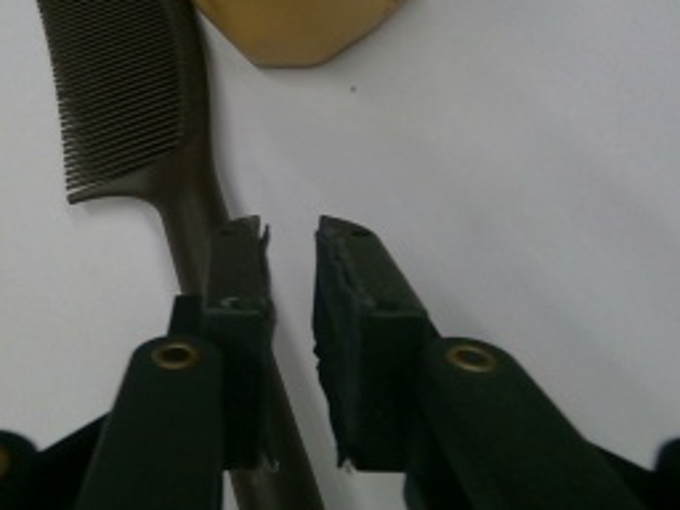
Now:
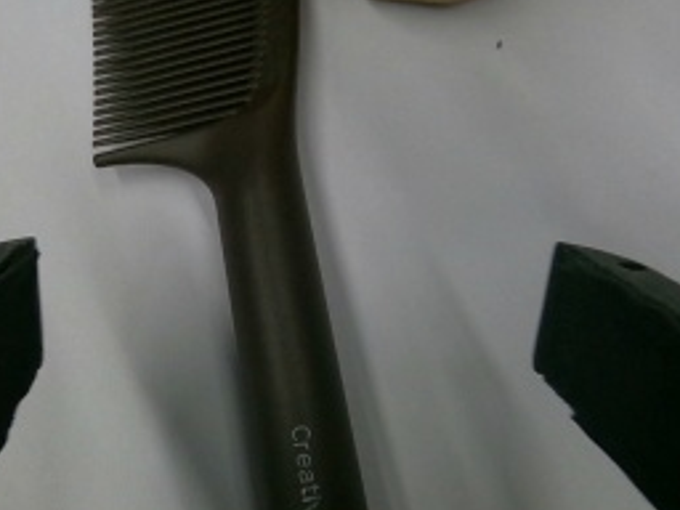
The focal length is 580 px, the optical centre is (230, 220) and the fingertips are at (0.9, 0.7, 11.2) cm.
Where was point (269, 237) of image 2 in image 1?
[201, 232]
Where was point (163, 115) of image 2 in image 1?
[116, 161]
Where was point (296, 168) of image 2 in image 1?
[216, 186]
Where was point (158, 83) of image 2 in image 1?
[109, 140]
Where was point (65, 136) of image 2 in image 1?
[43, 189]
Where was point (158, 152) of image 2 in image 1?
[115, 188]
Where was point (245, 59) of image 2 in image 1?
[172, 116]
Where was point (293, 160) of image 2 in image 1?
[214, 181]
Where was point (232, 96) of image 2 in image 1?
[165, 143]
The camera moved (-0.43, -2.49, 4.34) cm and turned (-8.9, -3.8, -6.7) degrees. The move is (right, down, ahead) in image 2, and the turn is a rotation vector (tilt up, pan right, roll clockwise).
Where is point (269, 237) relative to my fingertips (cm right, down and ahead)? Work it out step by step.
In image 1: (201, 232)
Lens distortion: small
With the camera's turn undone = (201, 232) rotated by (8.9, 3.8, 6.7) degrees = (243, 140)
Shift in y = 140 - 237 = -97 px
Pixels from centre = 140 - 220 = -80 px
Depth = (focal length * move down - pixels from centre * move ahead) / shift = (580 * (-2.49) - (-80) * 4.34) / (-97) = (-1444.2 - (-347.2)) / (-97) = -1097 / (-97) = 11.3 cm
Right of the camera = (x - centre x) * depth / focal length = (269 - 230) * 11.3 / 580 = 0.8 cm
Down from the camera = (y - centre y) * depth / focal length = (237 - 220) * 11.3 / 580 = 0.3 cm
From the fingertips = (right, down, depth) - fingertips = (0.8, 0.3, 11.3) - (0.9, 0.7, 11.2) = (-0.1, -0.4, 0.1) cm
Between the fingers? yes
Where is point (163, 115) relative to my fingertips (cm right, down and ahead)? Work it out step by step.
In image 1: (116, 161)
Lens distortion: small
With the camera's turn undone = (116, 161) rotated by (8.9, 3.8, 6.7) degrees = (166, 58)
Shift in y = 58 - 115 = -57 px
Pixels from centre = 58 - 220 = -162 px
Depth = (focal length * move down - pixels from centre * move ahead) / shift = (580 * (-2.49) - (-162) * 4.34) / (-57) = (-1444.2 - (-703.08)) / (-57) = -741.12 / (-57) = 13.0 cm
Right of the camera = (x - centre x) * depth / focal length = (163 - 230) * 13.0 / 580 = -1.5 cm
Down from the camera = (y - centre y) * depth / focal length = (115 - 220) * 13.0 / 580 = -2.4 cm
From the fingertips = (right, down, depth) - fingertips = (-1.5, -2.4, 13.0) - (0.9, 0.7, 11.2) = (-2.4, -3.1, 1.8) cm
Between the fingers? no
